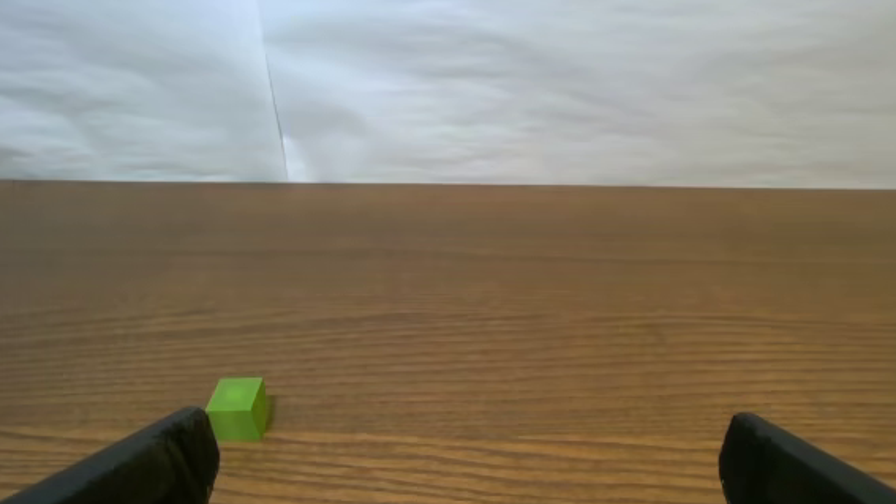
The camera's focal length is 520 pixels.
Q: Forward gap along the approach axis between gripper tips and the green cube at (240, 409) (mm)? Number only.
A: 126
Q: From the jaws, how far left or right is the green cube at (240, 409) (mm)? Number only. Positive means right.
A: -137
